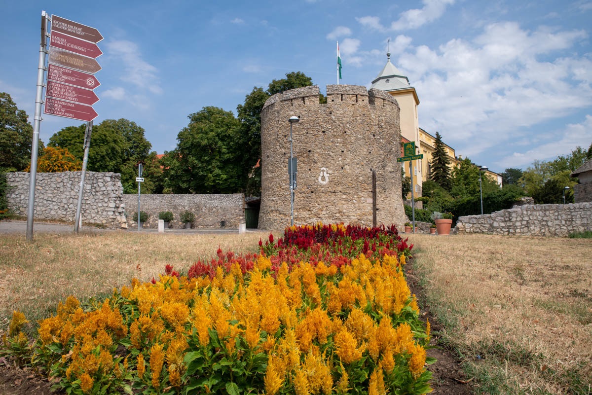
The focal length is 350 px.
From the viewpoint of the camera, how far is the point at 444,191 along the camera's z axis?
1551 inches

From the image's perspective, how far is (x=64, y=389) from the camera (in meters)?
2.34

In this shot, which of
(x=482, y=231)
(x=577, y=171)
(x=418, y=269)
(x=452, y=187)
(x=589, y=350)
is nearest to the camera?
(x=589, y=350)

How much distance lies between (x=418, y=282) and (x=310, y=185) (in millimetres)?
14761

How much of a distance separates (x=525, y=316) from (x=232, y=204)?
77.9 ft

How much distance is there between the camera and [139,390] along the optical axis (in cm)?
234

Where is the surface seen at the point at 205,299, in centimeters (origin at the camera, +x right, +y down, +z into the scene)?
(-67, 76, 256)

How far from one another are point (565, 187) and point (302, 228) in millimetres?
36836

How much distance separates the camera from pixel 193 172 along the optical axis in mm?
30609

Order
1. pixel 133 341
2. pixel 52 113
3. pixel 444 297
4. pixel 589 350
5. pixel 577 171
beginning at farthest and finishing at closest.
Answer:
pixel 577 171, pixel 52 113, pixel 444 297, pixel 589 350, pixel 133 341

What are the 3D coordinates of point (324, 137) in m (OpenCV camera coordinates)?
(1.64, -3.48, 19.97)

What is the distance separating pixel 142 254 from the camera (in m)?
6.75

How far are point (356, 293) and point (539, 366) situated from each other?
4.83ft

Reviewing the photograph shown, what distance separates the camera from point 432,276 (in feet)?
17.9

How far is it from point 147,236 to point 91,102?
3.77 m

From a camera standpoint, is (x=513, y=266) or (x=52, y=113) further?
(x=52, y=113)

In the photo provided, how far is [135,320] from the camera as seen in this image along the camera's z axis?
2.40m

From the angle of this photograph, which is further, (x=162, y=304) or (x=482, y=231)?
(x=482, y=231)

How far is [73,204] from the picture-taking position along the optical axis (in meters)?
12.9

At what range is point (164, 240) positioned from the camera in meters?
8.94

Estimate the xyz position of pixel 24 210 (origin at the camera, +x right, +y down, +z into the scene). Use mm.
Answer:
(-10257, 504, 13062)

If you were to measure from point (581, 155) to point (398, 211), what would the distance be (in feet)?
141

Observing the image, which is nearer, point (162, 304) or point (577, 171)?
point (162, 304)
